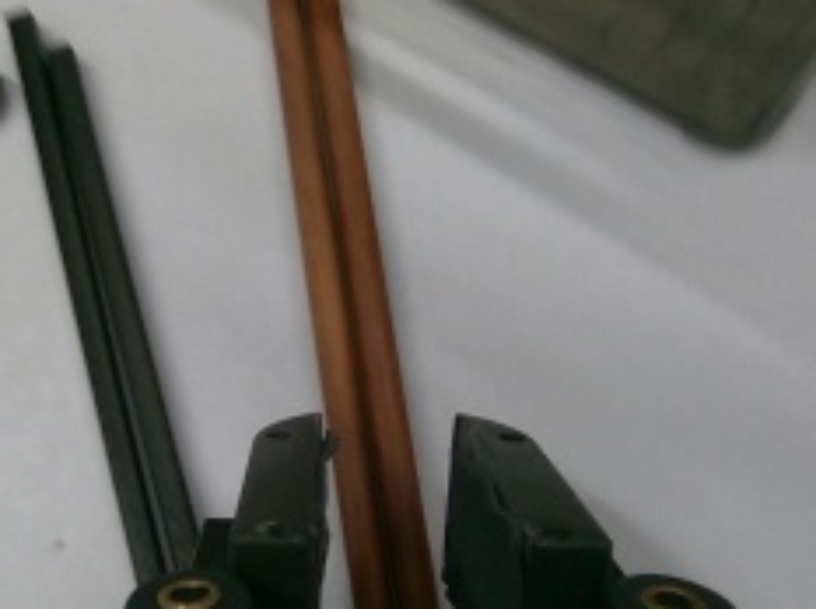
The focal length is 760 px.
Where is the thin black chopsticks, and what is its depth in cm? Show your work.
Location: (103, 334)
Edges: (72, 297), (130, 284)
Size in the image = √((130 - 72)² + (297 - 284)²) = 59 px
Real size ≈ 1.1 cm
Distance = focal length · real size / size in the image = 760 · 1.1 / 59 = 14.2 cm
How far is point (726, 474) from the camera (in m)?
0.128
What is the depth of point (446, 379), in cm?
13.6
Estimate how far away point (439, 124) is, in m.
0.158
